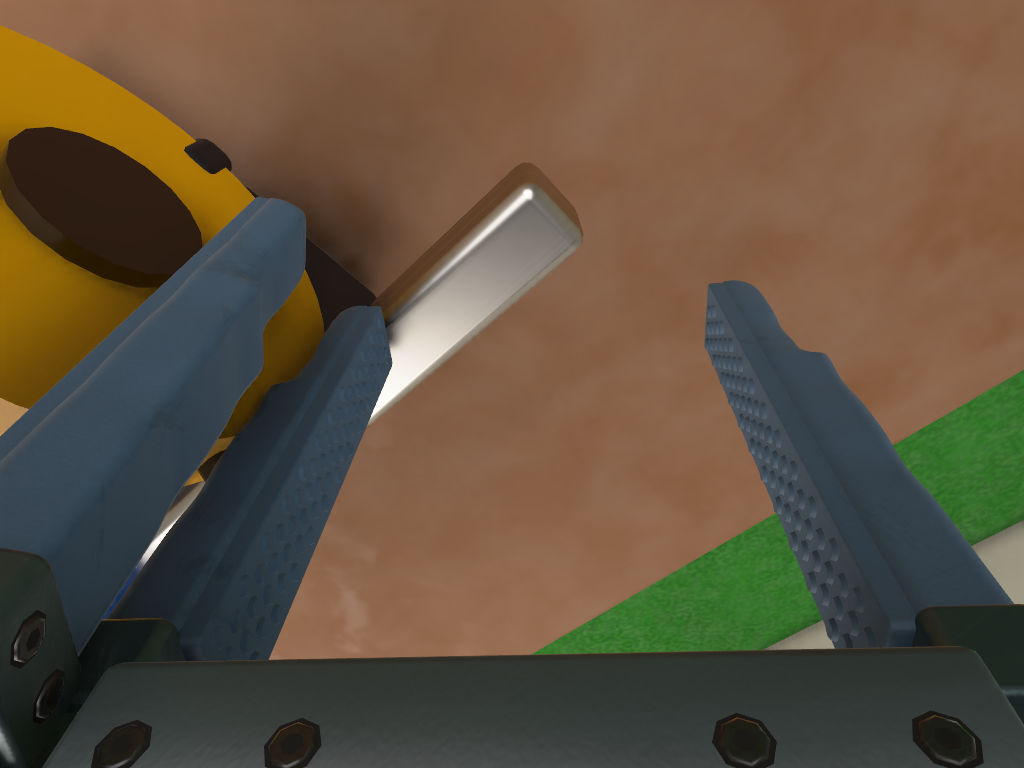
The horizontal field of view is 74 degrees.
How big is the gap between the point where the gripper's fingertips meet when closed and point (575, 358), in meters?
0.153

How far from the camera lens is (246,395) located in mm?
131

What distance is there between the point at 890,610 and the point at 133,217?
0.141 m

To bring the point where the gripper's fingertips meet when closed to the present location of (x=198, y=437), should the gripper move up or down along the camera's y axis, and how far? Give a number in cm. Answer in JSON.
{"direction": "down", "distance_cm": 2.2}

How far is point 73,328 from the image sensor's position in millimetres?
110

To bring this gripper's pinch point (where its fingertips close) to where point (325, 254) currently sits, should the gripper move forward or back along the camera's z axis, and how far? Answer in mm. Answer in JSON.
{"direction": "forward", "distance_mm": 97}

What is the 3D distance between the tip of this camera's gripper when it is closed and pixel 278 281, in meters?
0.064

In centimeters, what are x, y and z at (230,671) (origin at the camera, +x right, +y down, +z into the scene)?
(-2.7, 2.7, 6.4)

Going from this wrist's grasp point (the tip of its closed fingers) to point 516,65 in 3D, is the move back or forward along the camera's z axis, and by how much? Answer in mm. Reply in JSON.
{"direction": "forward", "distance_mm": 79}

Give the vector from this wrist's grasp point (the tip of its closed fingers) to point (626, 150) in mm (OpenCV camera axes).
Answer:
(37, -77, 97)

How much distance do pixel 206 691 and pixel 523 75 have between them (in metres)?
0.236

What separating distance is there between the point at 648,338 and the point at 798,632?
5.632 ft

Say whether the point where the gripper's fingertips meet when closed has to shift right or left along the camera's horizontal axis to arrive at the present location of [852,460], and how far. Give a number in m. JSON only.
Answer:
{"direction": "right", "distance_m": 0.041}

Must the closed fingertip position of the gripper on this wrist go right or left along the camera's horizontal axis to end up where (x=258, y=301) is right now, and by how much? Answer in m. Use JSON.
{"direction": "left", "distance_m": 0.050}

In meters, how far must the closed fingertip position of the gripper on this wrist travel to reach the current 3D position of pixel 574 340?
0.147

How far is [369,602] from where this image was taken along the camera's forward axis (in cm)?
41.4

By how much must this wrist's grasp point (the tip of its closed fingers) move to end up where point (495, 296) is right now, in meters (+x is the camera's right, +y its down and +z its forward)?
(-0.012, -0.007, 0.001)

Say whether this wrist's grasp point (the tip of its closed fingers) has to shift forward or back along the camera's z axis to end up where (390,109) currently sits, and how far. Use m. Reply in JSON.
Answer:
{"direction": "forward", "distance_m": 0.086}

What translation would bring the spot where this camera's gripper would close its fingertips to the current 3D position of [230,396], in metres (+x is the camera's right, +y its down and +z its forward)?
(-0.053, 0.017, -0.059)

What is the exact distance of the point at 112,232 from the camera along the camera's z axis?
0.124 meters
